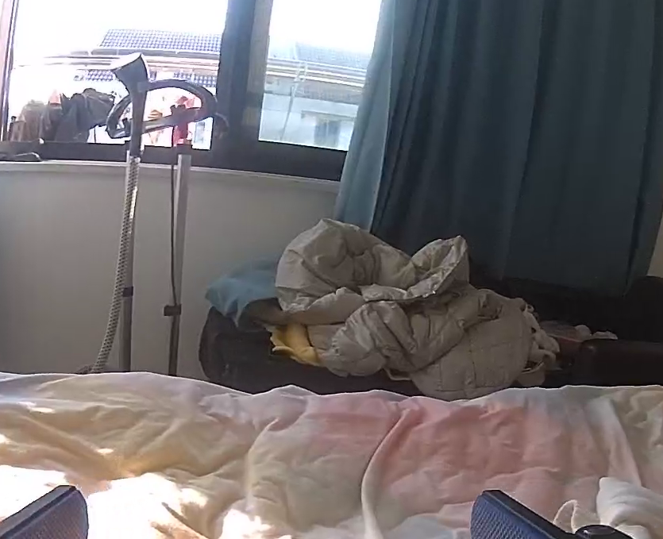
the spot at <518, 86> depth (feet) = 6.0
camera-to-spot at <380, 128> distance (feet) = 5.7
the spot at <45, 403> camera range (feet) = 2.0
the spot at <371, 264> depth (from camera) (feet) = 5.3
